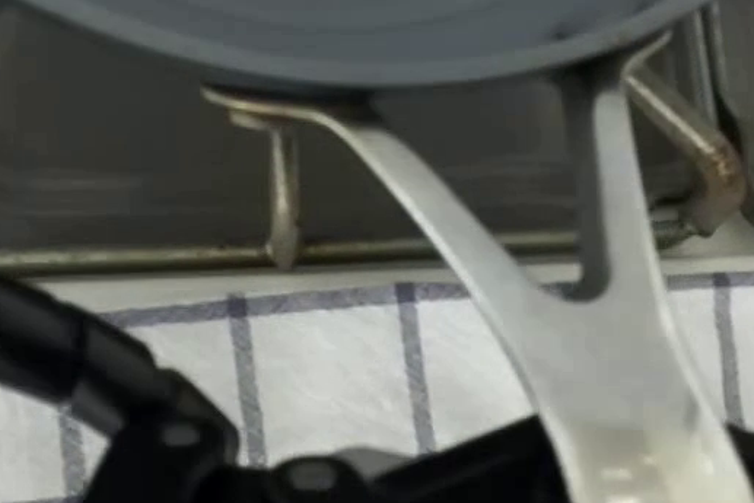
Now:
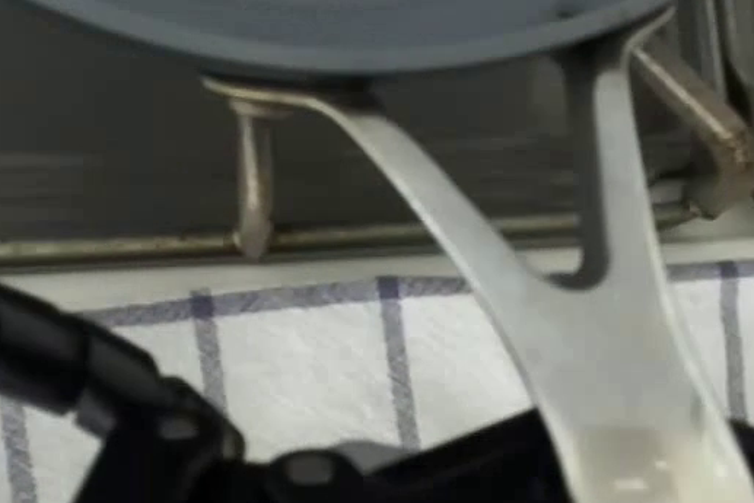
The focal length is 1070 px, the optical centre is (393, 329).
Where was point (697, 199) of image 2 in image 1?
[692, 216]
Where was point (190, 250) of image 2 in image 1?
[229, 259]
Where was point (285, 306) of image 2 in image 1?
[311, 308]
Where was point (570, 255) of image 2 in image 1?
[572, 268]
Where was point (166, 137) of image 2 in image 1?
[210, 163]
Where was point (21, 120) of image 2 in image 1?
[82, 148]
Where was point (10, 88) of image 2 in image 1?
[74, 120]
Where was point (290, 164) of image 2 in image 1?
[320, 187]
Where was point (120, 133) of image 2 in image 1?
[168, 159]
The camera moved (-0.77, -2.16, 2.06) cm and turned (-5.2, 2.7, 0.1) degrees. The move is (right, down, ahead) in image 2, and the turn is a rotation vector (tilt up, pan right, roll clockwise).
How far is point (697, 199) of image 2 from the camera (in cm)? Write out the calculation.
Same point in image 1: (692, 216)
Lens distortion: small
Without the rotation = (692, 216) rotated by (5.2, -2.7, -0.1) degrees = (642, 118)
Disparity in y = 118 - 199 = -81 px
Pixels from centre = 118 - 329 = -211 px
Depth = (focal length * move down - pixels from centre * move ahead) / disparity = (1070 * (-2.16) - (-211) * 2.06) / (-81) = (-2311.2 - (-434.66)) / (-81) = -1876.54 / (-81) = 23.2 cm
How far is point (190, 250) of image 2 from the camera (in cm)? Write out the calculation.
Same point in image 1: (229, 259)
Lens distortion: small
Without the rotation = (229, 259) rotated by (5.2, -2.7, -0.1) degrees = (175, 160)
Disparity in y = 160 - 250 = -90 px
Pixels from centre = 160 - 329 = -169 px
Depth = (focal length * move down - pixels from centre * move ahead) / disparity = (1070 * (-2.16) - (-169) * 2.06) / (-90) = (-2311.2 - (-348.14)) / (-90) = -1963.06 / (-90) = 21.8 cm
